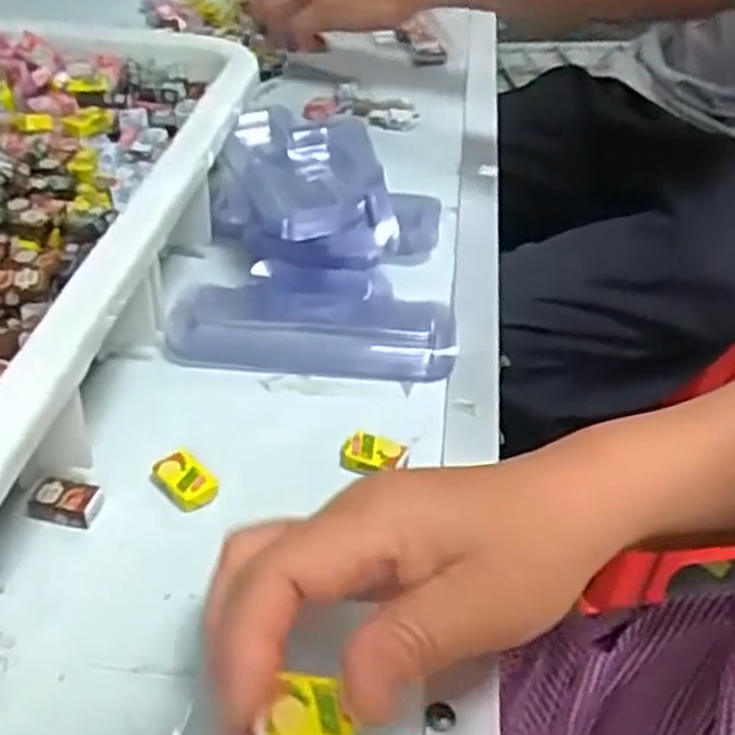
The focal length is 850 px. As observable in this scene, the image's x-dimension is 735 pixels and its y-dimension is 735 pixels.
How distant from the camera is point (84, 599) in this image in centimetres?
30.9

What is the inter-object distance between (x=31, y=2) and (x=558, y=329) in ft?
2.13

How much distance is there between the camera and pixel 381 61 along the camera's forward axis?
2.426 ft

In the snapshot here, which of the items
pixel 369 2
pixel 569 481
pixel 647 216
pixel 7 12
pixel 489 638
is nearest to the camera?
pixel 489 638

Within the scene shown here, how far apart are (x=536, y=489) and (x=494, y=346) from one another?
0.611ft

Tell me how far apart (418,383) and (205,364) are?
103 mm

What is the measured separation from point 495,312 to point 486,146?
18.8 centimetres

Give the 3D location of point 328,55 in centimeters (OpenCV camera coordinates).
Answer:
(-3.2, -25.9, 70.4)

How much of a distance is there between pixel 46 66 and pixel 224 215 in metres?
0.16

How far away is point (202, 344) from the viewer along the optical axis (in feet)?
1.32

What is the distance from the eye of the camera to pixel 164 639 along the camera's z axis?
0.30 metres

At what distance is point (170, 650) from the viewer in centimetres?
29.5

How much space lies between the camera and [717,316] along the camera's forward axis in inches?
27.57

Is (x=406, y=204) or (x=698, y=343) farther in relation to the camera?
(x=698, y=343)

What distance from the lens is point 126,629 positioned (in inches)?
11.87

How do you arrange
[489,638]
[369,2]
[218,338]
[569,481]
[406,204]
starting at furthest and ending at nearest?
1. [369,2]
2. [406,204]
3. [218,338]
4. [569,481]
5. [489,638]

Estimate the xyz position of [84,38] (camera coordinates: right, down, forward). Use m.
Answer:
(-0.188, -0.218, 0.561)

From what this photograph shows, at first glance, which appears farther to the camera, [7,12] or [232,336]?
[7,12]

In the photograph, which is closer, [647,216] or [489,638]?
[489,638]

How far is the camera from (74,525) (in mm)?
329

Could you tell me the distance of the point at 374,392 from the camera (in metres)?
0.40

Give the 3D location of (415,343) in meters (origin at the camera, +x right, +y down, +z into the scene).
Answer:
(0.023, -0.012, 0.413)

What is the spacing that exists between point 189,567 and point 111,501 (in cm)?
4.6
